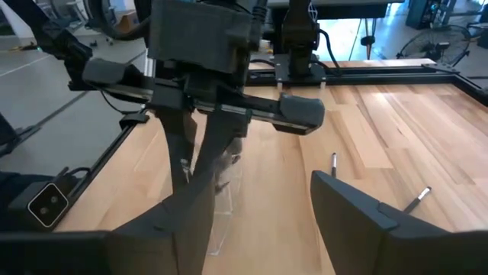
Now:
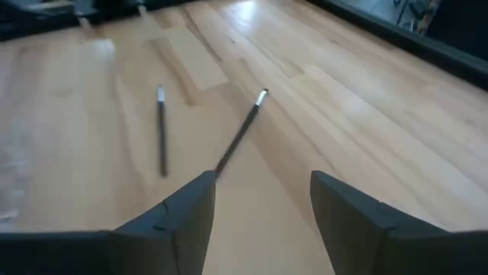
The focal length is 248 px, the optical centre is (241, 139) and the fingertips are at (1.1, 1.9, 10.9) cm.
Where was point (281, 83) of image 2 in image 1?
[446, 186]
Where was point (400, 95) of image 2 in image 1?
out of view
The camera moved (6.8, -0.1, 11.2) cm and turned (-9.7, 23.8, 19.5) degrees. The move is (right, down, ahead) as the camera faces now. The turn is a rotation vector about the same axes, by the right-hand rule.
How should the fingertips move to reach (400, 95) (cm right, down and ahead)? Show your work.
Match in image 1: out of view, so can't triangulate
Estimated depth: about 28.8 cm
Right of the camera = (x - centre x) * depth / focal length = (400 - 241) * 28.8 / 248 = 18.5 cm
Down from the camera = (y - centre y) * depth / focal length = (95 - 139) * 28.8 / 248 = -5.1 cm
Offset = (right, down, depth) - fingertips = (18.5, -5.1, 28.8) - (1.1, 1.9, 10.9) = (17.4, -7.0, 17.9) cm
Between the fingers? no
